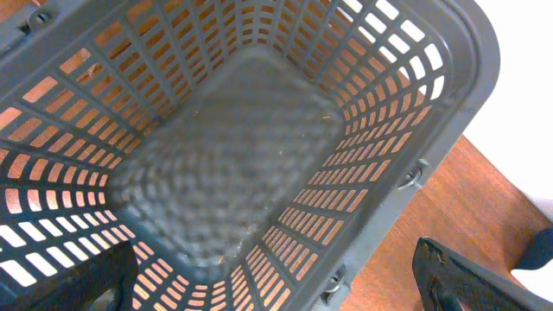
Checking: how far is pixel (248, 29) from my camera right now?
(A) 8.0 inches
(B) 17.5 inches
B
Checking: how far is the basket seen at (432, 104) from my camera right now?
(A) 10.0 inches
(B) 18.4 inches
A
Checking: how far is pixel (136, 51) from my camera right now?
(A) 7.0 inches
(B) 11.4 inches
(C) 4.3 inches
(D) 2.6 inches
B
